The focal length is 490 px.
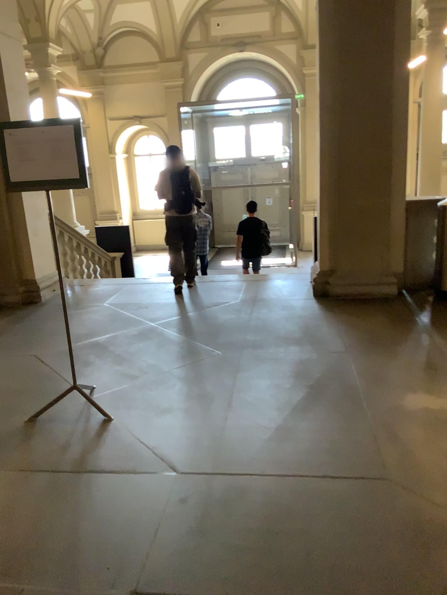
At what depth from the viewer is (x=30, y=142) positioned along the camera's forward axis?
2893mm

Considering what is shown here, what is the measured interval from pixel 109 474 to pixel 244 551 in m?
0.88

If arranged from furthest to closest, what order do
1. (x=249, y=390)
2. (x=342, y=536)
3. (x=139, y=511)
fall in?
(x=249, y=390) → (x=139, y=511) → (x=342, y=536)

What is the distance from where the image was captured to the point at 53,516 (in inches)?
87.7

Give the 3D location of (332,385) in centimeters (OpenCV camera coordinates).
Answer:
(75, 64, 334)

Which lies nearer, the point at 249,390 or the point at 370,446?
the point at 370,446

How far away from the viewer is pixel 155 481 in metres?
2.43

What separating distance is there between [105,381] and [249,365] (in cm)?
109

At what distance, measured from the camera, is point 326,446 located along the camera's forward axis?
8.64 ft

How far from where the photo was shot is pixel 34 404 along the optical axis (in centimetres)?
334

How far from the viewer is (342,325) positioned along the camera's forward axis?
4.58m

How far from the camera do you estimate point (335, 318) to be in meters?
4.79

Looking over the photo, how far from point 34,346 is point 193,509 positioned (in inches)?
107

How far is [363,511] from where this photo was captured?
2131mm

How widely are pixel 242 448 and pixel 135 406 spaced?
2.91 ft

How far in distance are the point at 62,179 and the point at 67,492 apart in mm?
1749

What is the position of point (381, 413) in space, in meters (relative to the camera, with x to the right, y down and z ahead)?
(0.95, 0.73, 2.94)

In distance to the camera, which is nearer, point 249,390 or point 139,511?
point 139,511

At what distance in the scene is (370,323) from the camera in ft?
15.1

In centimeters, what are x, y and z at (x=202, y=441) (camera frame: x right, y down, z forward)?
(-11, 84, 275)

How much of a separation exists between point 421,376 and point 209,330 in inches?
76.5

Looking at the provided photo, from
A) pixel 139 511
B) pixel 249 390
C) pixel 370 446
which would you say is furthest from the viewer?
pixel 249 390
